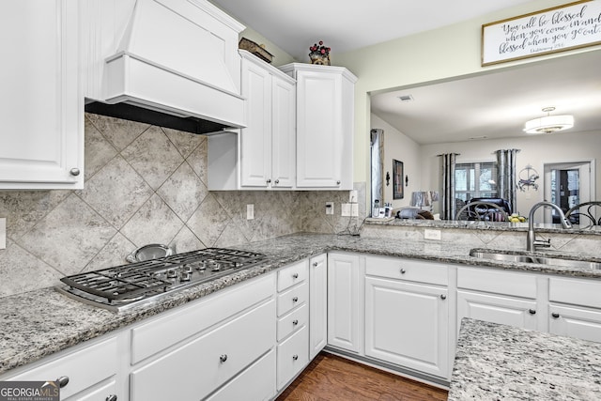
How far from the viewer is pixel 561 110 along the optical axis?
5238 millimetres

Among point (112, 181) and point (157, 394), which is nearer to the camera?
point (157, 394)

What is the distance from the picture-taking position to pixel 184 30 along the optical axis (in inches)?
64.5

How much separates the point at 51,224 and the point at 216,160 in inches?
39.7

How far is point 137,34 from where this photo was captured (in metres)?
1.41

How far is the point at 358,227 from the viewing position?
118 inches

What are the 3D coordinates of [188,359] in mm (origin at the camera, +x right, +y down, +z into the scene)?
(-461, 652, 1337)

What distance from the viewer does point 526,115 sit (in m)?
5.58

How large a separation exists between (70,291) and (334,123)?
216cm

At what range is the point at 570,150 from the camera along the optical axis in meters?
7.12

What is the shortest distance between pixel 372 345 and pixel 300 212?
1.44 meters

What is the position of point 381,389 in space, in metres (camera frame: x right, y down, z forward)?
(0.53, 1.24, 2.14)

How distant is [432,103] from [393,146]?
1777 millimetres

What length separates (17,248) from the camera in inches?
52.7

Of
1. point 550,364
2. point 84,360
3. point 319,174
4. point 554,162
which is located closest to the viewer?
point 550,364

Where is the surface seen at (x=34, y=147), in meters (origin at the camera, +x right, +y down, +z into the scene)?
(-0.90, -0.18, 1.11)

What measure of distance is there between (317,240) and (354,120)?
3.86ft

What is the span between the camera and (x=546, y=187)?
24.2 feet

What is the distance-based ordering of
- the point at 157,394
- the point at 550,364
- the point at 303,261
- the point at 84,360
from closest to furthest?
the point at 550,364 < the point at 84,360 < the point at 157,394 < the point at 303,261

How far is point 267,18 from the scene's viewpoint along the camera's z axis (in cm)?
248

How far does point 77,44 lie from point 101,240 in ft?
2.97

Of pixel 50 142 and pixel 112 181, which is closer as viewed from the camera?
pixel 50 142

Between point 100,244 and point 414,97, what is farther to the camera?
point 414,97
